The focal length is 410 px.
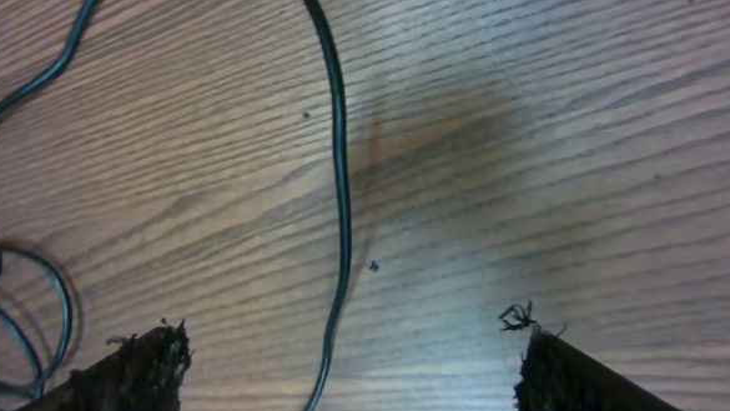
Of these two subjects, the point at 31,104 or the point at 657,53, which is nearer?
the point at 657,53

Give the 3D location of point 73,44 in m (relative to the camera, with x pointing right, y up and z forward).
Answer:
(-0.156, 0.086, 0.212)

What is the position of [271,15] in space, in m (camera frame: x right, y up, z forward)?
(-0.044, 0.089, 0.187)

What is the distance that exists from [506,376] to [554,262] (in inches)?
2.60

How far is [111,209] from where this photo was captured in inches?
9.28

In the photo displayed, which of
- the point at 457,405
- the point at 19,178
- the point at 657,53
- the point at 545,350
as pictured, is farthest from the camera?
the point at 19,178

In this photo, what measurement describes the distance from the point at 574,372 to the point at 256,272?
0.586 feet

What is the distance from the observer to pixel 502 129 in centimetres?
17.9

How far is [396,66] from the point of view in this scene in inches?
7.14

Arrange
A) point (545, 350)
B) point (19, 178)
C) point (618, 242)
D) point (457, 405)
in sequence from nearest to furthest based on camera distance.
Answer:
point (545, 350)
point (618, 242)
point (457, 405)
point (19, 178)

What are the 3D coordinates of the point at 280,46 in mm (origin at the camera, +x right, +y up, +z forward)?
(-40, 75, 190)

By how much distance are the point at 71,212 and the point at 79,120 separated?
0.191ft

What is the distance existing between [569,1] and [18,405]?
1.435 ft

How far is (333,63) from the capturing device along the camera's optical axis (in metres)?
0.18

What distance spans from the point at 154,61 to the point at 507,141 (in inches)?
7.10

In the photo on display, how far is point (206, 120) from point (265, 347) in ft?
0.44

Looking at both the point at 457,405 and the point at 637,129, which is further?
the point at 457,405

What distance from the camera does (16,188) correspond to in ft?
0.81

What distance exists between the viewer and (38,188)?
244 mm

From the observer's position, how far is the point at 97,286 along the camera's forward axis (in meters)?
0.25

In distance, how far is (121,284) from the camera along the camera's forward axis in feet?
0.82

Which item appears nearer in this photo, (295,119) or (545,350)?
(545,350)

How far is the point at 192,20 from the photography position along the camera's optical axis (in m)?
0.20
